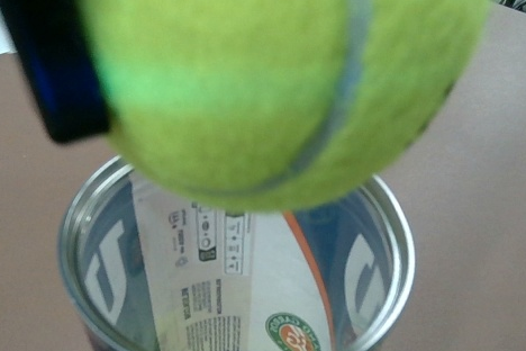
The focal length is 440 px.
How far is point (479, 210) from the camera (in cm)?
42.2
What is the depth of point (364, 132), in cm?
7.1
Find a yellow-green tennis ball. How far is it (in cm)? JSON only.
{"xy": [269, 73], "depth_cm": 6.3}
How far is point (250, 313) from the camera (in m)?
0.171
